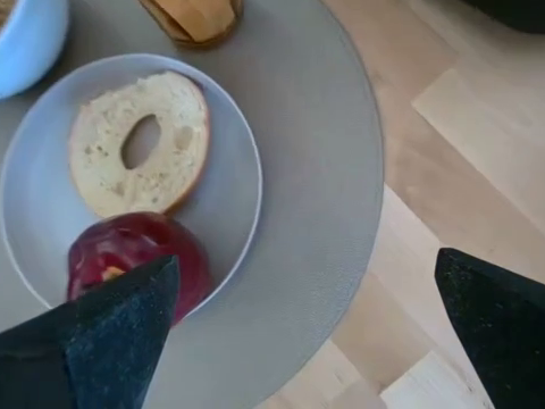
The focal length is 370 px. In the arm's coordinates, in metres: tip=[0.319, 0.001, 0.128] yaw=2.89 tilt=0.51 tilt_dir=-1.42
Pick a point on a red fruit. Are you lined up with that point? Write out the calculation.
Red fruit: pixel (133, 238)
Where the gripper would land: (336, 256)
Gap right in the picture ≈ -0.093 m
Gap up in the picture ≈ 0.009 m
Picture right, in the arm's axes = (cos(yaw), sin(yaw)) = (cos(2.89), sin(2.89)) = (-0.969, 0.249)
Picture up, in the arm's axes = (-sin(yaw), cos(yaw)) = (-0.249, -0.969)
Move = gap right × picture right + gap up × picture up = -0.093 × (-0.969, 0.249) + 0.009 × (-0.249, -0.969) = (0.088, -0.032) m
Goal = tip + move = (0.319, 0.001) + (0.088, -0.032) = (0.407, -0.031) m
Length of the move = √(0.088² + (-0.032)²) = 0.094 m
Lined up (within 0.02 m)? 0.094 ≥ 0.02, so no
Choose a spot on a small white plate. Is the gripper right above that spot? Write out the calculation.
Small white plate: pixel (44, 215)
Where the gripper would land: (336, 256)
Gap right in the picture ≈ -0.213 m
Gap up in the picture ≈ 0.028 m
Picture right, in the arm's axes = (cos(yaw), sin(yaw)) = (cos(2.89), sin(2.89)) = (-0.969, 0.249)
Picture up, in the arm's axes = (-sin(yaw), cos(yaw)) = (-0.249, -0.969)
Move = gap right × picture right + gap up × picture up = -0.213 × (-0.969, 0.249) + 0.028 × (-0.249, -0.969) = (0.199, -0.080) m
Goal = tip + move = (0.319, 0.001) + (0.199, -0.080) = (0.518, -0.079) m
Length of the move = √(0.199² + (-0.080)²) = 0.214 m
Lined up (within 0.02 m)? 0.214 ≥ 0.02, so no
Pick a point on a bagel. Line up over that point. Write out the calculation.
Bagel: pixel (148, 188)
Where the gripper would land: (336, 256)
Gap right in the picture ≈ -0.121 m
Gap up in the picture ≈ 0.043 m
Picture right, in the arm's axes = (cos(yaw), sin(yaw)) = (cos(2.89), sin(2.89)) = (-0.969, 0.249)
Picture up, in the arm's axes = (-sin(yaw), cos(yaw)) = (-0.249, -0.969)
Move = gap right × picture right + gap up × picture up = -0.121 × (-0.969, 0.249) + 0.043 × (-0.249, -0.969) = (0.107, -0.072) m
Goal = tip + move = (0.319, 0.001) + (0.107, -0.072) = (0.426, -0.071) m
Length of the move = √(0.107² + (-0.072)²) = 0.129 m
Lined up before the move (within 0.02 m)? 0.129 ≥ 0.02, so no
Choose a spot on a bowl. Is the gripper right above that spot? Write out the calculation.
Bowl: pixel (17, 58)
Where the gripper would land: (336, 256)
Gap right in the picture ≈ -0.192 m
Gap up in the picture ≈ 0.122 m
Picture right, in the arm's axes = (cos(yaw), sin(yaw)) = (cos(2.89), sin(2.89)) = (-0.969, 0.249)
Picture up, in the arm's axes = (-sin(yaw), cos(yaw)) = (-0.249, -0.969)
Move = gap right × picture right + gap up × picture up = -0.192 × (-0.969, 0.249) + 0.122 × (-0.249, -0.969) = (0.156, -0.166) m
Goal = tip + move = (0.319, 0.001) + (0.156, -0.166) = (0.475, -0.165) m
Length of the move = √(0.156² + (-0.166)²) = 0.228 m
Lined up (within 0.02 m)? 0.228 ≥ 0.02, so no
